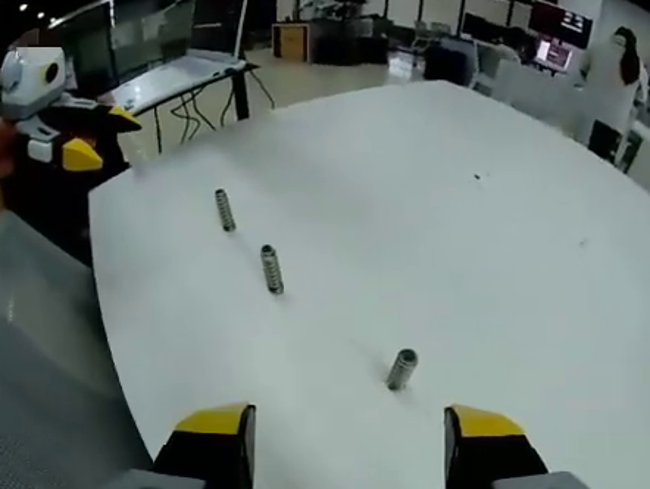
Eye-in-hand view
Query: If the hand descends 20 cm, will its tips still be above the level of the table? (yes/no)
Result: no
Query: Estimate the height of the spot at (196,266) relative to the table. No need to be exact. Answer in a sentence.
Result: The spot at (196,266) is 0 cm above the table.
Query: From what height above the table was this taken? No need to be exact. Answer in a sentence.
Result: The camera is 25 cm above the table.
